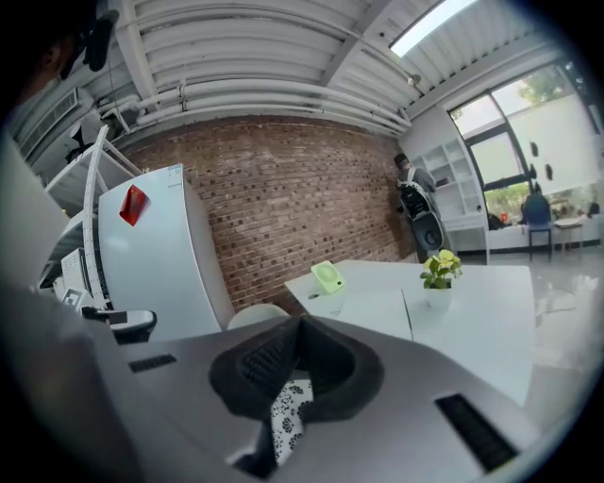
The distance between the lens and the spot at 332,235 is 145 centimeters.
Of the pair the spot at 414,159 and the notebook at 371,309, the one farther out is the spot at 414,159.
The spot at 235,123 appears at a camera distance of 117 centimeters.
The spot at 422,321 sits 28 centimeters from the camera.
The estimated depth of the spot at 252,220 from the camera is 118 centimeters.
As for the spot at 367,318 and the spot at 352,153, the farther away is the spot at 352,153.
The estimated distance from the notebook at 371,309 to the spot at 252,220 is 109 centimeters.
